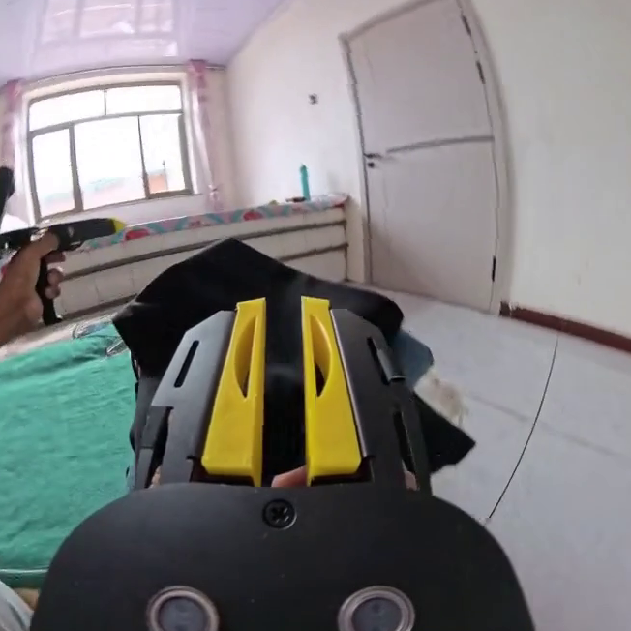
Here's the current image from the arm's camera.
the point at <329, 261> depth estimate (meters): 2.40
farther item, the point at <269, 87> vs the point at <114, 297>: point at <269, 87>
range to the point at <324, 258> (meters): 2.36
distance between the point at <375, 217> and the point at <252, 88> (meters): 2.42
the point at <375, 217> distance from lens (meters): 2.10
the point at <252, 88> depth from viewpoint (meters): 2.61
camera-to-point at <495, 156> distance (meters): 1.24
